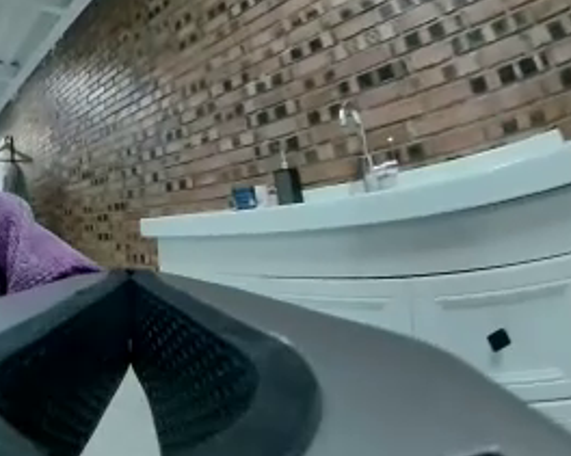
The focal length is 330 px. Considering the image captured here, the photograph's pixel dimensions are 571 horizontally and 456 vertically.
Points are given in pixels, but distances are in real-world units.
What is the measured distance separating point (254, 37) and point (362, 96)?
0.49 meters

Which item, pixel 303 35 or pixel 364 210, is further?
pixel 303 35

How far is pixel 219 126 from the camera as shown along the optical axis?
4.290ft

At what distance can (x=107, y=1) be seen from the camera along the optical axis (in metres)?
1.59

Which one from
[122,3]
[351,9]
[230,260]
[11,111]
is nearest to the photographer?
[230,260]

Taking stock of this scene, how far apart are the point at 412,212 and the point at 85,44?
234.4 centimetres

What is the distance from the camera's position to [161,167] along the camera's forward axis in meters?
1.51

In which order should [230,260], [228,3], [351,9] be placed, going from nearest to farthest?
[230,260] < [351,9] < [228,3]

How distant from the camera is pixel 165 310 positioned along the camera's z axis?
0.10 meters

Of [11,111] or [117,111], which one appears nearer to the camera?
[117,111]

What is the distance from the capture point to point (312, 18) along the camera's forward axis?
1.04m

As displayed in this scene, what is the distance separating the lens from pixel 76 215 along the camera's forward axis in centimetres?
202.4

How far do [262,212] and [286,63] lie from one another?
707mm

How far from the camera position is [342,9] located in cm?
99.2

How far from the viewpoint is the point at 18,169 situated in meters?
1.83

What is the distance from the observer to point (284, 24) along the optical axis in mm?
1092

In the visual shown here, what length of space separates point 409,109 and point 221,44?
2.585 ft

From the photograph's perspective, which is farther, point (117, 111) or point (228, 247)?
point (117, 111)

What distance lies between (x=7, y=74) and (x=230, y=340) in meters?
4.51

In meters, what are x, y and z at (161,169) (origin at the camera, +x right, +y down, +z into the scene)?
(-0.585, -0.266, 1.516)

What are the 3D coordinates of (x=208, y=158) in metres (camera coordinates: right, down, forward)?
(-0.309, -0.282, 1.359)

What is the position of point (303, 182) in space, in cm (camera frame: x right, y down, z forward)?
(6.4, -14.9, 117.0)

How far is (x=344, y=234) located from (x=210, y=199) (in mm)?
849
